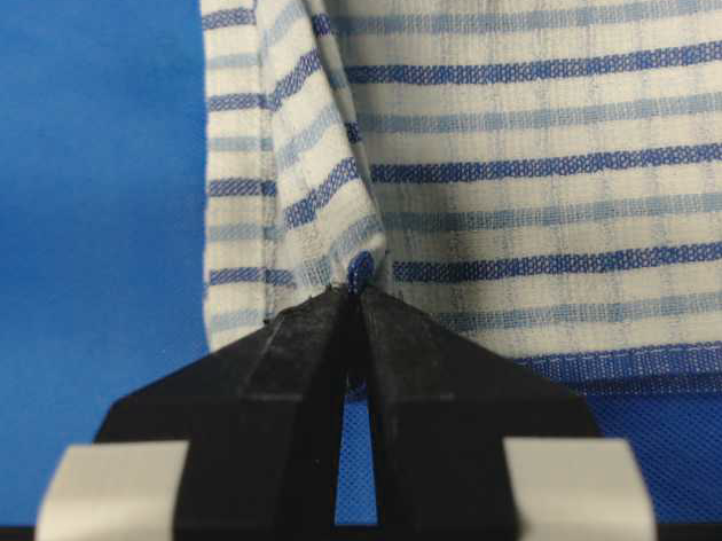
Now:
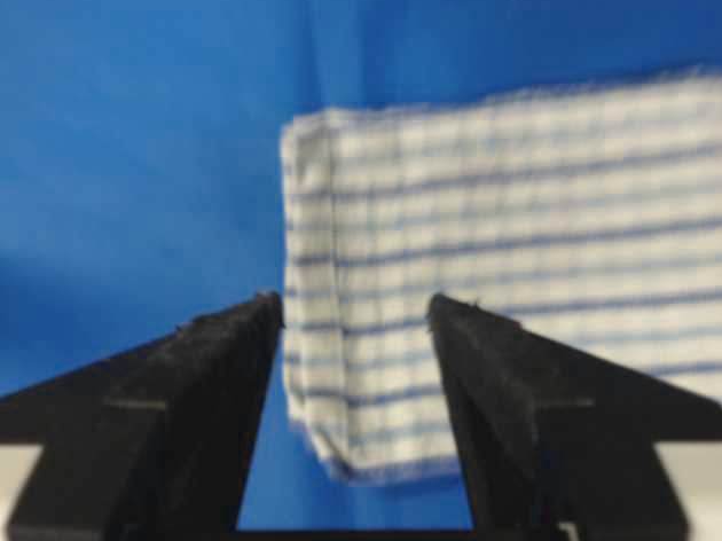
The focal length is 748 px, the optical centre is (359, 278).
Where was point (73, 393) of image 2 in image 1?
on the gripper
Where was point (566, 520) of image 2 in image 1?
on the gripper
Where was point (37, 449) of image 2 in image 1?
on the gripper
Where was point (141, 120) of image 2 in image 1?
out of view
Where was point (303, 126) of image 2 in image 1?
out of view
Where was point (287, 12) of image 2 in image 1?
out of view
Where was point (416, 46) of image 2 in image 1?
out of view
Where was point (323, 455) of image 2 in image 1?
hidden
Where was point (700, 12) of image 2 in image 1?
out of view
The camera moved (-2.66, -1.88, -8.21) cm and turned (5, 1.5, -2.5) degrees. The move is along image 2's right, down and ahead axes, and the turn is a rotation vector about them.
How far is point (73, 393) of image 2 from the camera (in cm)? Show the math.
In image 1: it moves with the camera, so can't triangulate
Depth by eye ≈ 8.8 cm
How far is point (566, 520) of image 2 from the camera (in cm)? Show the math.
In image 1: it moves with the camera, so can't triangulate
Depth by eye ≈ 8.3 cm
